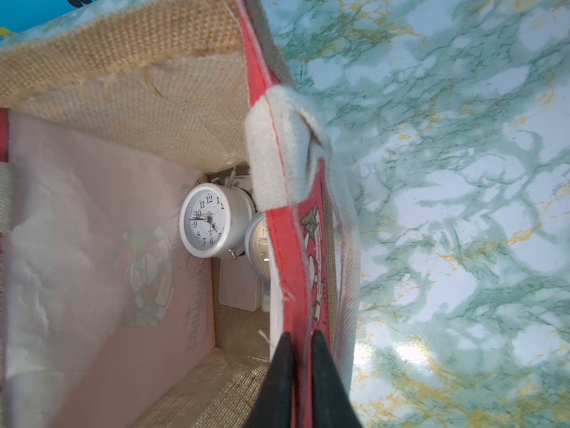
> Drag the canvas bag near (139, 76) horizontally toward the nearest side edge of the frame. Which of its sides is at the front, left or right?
left
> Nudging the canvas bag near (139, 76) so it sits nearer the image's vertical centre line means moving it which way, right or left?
right
